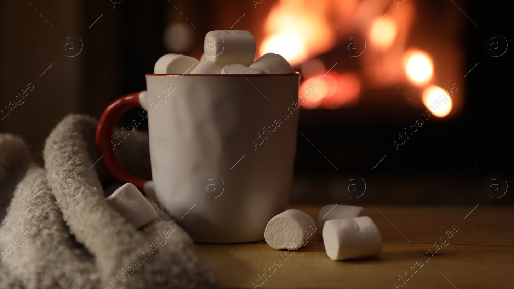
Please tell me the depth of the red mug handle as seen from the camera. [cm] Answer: 45.2cm
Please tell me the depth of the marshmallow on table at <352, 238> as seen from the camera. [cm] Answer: 37.8cm
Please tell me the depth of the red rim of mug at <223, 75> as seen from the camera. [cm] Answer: 39.8cm
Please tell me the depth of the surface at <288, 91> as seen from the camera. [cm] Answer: 41.9cm
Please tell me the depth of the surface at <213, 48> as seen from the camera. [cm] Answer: 42.0cm
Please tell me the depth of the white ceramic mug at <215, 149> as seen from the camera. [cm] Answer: 40.2cm
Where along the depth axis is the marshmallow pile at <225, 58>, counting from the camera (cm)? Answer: 42.0cm
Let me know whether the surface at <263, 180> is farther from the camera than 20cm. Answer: yep
